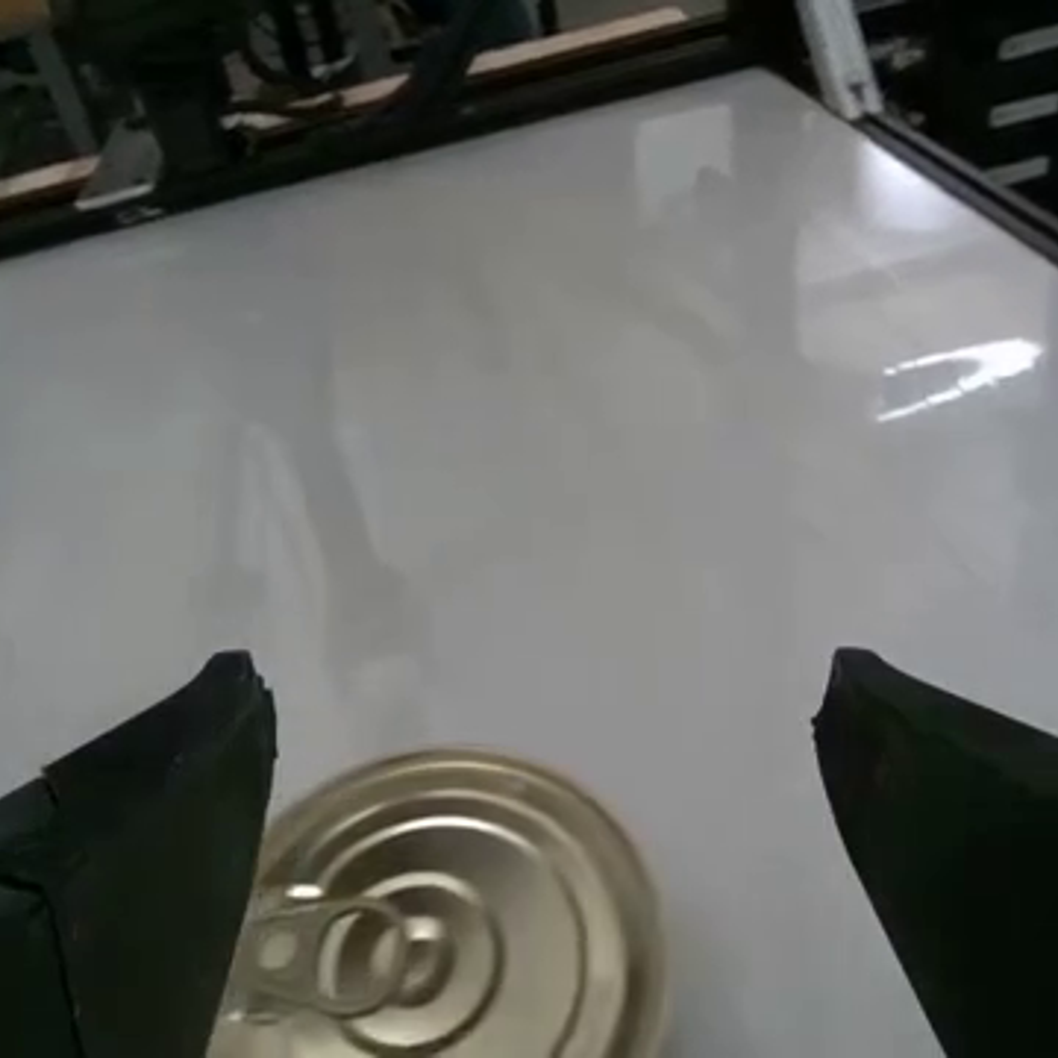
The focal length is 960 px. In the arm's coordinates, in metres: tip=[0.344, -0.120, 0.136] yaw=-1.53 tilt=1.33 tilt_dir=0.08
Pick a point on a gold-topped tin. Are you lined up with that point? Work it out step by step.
Gold-topped tin: pixel (445, 938)
Where the gripper would land, going straight down: (599, 1033)
Offset right in the image ≈ -0.024 m
Offset up in the image ≈ 0.020 m
Image right, in the arm's axes = (cos(yaw), sin(yaw)) = (cos(-1.53), sin(-1.53)) = (0.041, -0.999)
Image up, in the arm's axes = (-sin(yaw), cos(yaw)) = (0.999, 0.041)
Move = offset right × image right + offset up × image up = -0.024 × (0.041, -0.999) + 0.020 × (0.999, 0.041) = (0.019, 0.025) m
New position = tip + move = (0.344, -0.120) + (0.019, 0.025) = (0.363, -0.095) m
Distance to move = √(0.019² + 0.025²) = 0.031 m
Lined up (within 0.02 m)? 0.031 ≥ 0.02, so no
